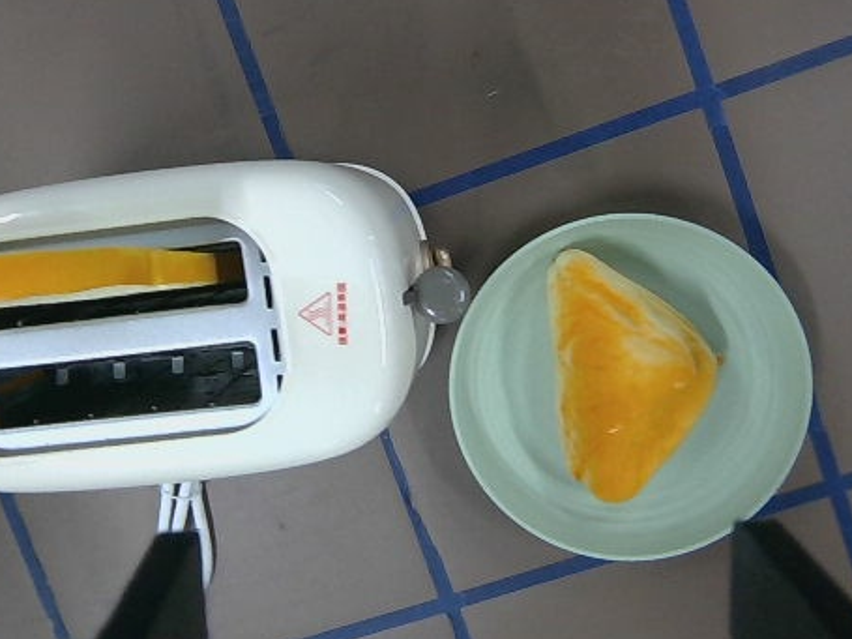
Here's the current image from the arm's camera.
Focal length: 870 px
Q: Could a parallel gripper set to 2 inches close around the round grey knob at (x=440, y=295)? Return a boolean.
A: True
